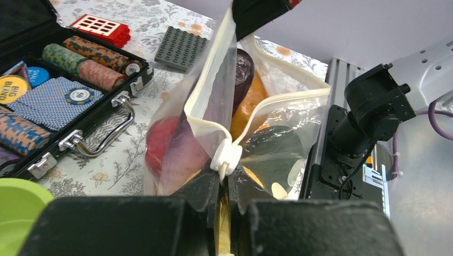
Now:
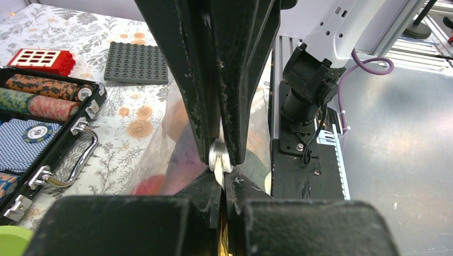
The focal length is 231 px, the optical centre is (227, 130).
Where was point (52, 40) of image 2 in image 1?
[114, 14]
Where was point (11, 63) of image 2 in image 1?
[73, 25]
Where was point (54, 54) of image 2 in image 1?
[114, 26]
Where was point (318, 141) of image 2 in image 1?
[364, 179]
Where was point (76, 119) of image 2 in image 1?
[118, 91]
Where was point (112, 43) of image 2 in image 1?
[170, 28]
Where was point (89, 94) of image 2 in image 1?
[137, 70]
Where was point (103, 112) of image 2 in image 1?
[145, 92]
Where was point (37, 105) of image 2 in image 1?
[86, 68]
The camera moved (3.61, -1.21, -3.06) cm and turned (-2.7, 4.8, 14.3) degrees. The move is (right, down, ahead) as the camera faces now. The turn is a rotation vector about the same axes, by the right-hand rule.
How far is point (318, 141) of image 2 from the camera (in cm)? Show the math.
Same point in image 1: (364, 179)
Lens distortion: small
Without the rotation = (364, 179) rotated by (2.7, -4.8, -14.3) degrees = (345, 135)
Disparity in x = 345 - 318 = 27 px
Pixels from centre = 345 - 227 = 118 px
Depth = (focal length × move right - pixels from centre × move ahead) / disparity = (231 × 3.61 - 118 × (-3.06)) / 27 = (833.91 - (-361.08)) / 27 = 1194.99 / 27 = 44.3 cm
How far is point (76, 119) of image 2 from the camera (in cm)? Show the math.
Same point in image 1: (118, 91)
Lens distortion: small
Without the rotation = (118, 91) rotated by (2.7, -4.8, -14.3) degrees = (85, 110)
Disparity in x = 85 - 76 = 9 px, too small to triangulate
Depth ≈ 37.6 cm
